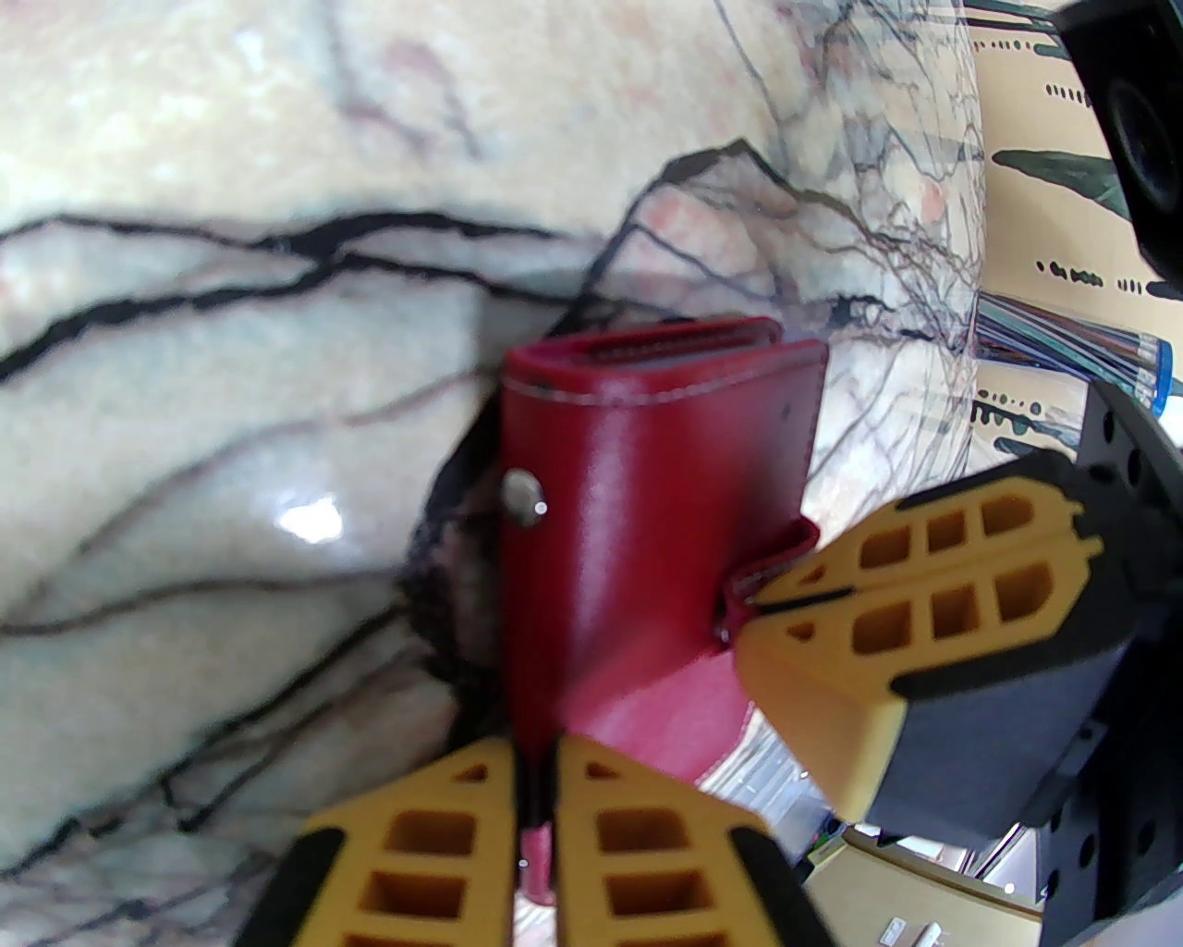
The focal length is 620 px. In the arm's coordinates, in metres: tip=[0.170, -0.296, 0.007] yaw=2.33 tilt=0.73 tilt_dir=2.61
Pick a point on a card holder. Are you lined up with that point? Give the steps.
Card holder: pixel (654, 451)
Where the gripper would land if lowered straight down: (494, 733)
Gap right in the picture ≈ 0.012 m
Gap up in the picture ≈ 0.049 m
Picture right, in the arm's axes = (cos(yaw), sin(yaw)) = (cos(2.33), sin(2.33)) = (-0.688, 0.725)
Picture up, in the arm's axes = (-sin(yaw), cos(yaw)) = (-0.725, -0.688)
Move = gap right × picture right + gap up × picture up = 0.012 × (-0.688, 0.725) + 0.049 × (-0.725, -0.688) = (-0.044, -0.025) m
Goal = tip + move = (0.170, -0.296) + (-0.044, -0.025) = (0.126, -0.321) m
Distance to move = √((-0.044)² + (-0.025)²) = 0.051 m
Lined up (within 0.02 m)? 0.051 ≥ 0.02, so no
